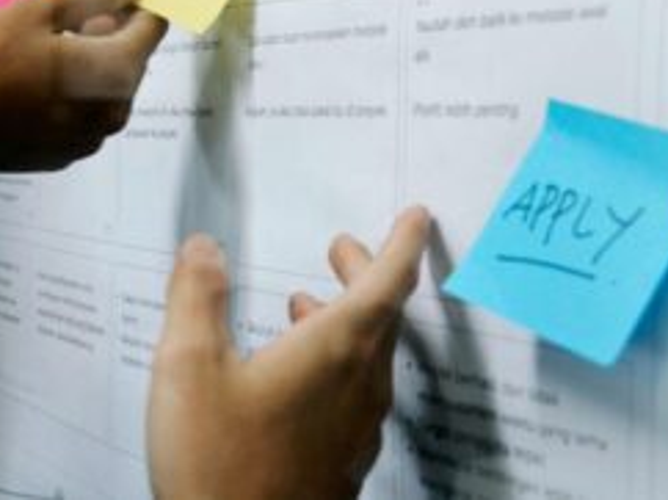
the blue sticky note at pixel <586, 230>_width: 8.0cm.
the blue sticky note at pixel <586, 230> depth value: 47.4cm.
